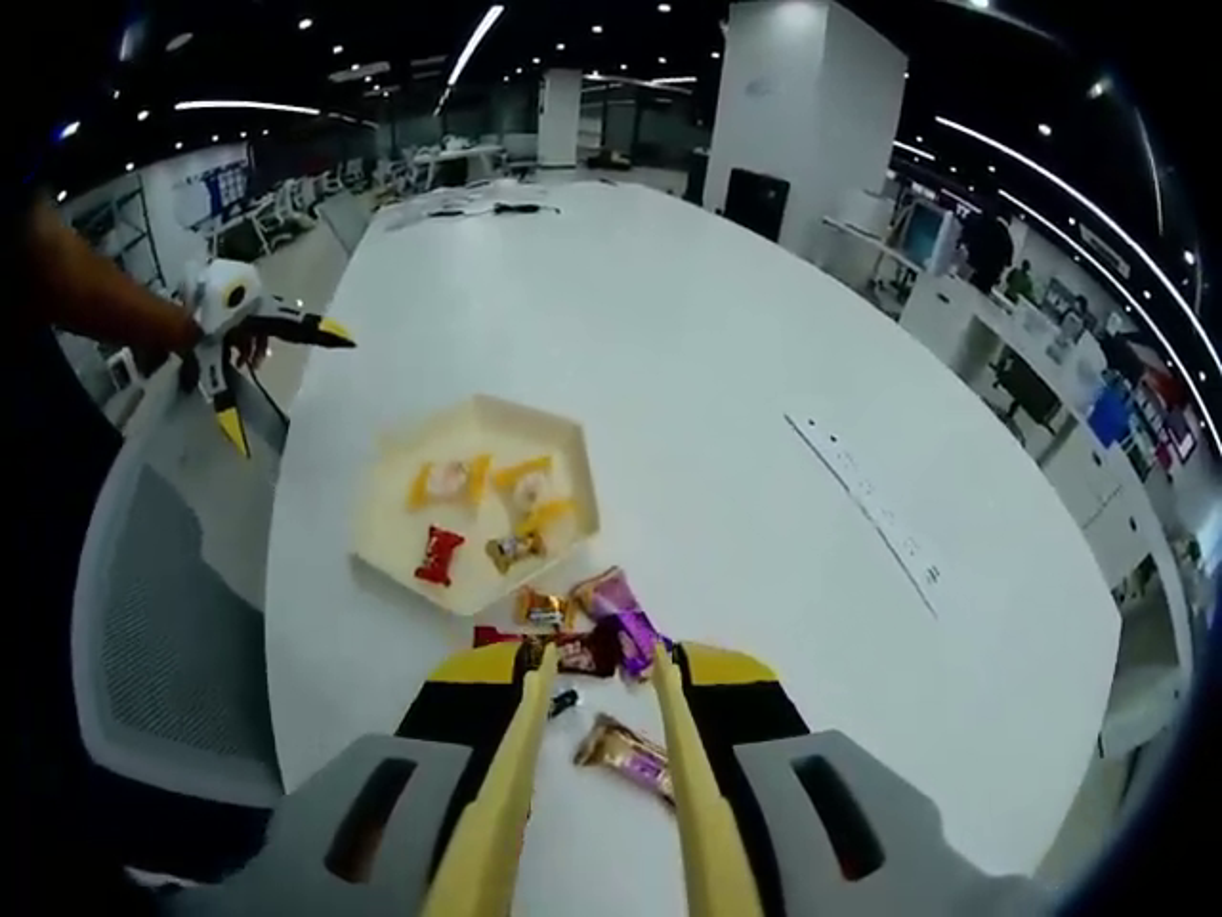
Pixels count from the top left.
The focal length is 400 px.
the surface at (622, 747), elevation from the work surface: 0.7 in
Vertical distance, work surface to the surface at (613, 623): 0.7 in
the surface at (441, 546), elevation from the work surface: 0.9 in
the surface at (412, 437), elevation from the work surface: 0.9 in
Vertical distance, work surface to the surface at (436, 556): 0.9 in
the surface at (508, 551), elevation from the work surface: 0.7 in
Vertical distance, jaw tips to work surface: 5.9 in
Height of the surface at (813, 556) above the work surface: 0.0 in
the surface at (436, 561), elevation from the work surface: 0.8 in
